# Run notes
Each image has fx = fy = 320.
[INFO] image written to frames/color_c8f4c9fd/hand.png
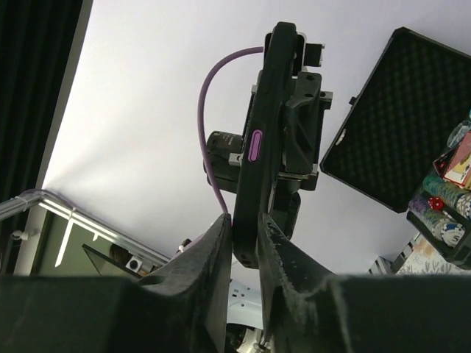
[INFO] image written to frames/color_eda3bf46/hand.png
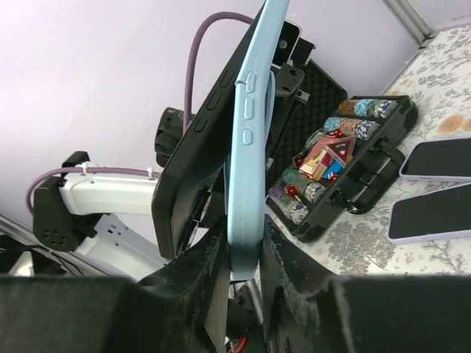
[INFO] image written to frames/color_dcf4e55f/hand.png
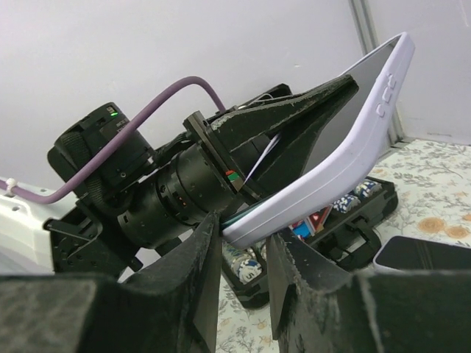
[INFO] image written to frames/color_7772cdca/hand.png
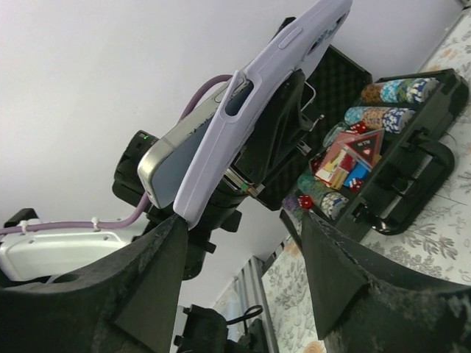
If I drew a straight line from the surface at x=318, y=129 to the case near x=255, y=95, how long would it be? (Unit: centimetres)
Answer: 52.5
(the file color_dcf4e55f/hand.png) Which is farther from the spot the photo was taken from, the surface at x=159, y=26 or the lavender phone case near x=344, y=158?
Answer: surface at x=159, y=26
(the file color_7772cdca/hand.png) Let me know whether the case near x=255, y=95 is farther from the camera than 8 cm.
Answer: yes
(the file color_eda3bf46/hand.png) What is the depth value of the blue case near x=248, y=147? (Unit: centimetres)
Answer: 12.8
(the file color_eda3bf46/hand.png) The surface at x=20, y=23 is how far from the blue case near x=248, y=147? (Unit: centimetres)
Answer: 79.9
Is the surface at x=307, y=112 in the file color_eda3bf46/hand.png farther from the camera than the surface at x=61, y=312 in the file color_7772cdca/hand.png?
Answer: yes
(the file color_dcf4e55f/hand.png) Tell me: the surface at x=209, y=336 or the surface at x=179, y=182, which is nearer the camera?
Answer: surface at x=209, y=336
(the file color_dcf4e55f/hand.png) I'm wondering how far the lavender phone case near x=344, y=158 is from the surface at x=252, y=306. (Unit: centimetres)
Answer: 44.4
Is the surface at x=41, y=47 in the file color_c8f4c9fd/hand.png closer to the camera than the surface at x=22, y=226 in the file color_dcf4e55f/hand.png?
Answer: no
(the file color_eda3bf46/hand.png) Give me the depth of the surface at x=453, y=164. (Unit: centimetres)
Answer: 44.3
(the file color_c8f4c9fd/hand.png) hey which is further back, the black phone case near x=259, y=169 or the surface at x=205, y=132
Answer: surface at x=205, y=132
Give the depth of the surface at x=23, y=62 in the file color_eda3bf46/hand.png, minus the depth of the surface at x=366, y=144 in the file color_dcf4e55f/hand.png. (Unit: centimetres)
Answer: 62.0
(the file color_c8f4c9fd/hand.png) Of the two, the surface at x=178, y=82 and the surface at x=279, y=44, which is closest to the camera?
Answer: surface at x=279, y=44
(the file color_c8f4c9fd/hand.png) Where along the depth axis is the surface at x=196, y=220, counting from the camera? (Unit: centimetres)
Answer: 87.9
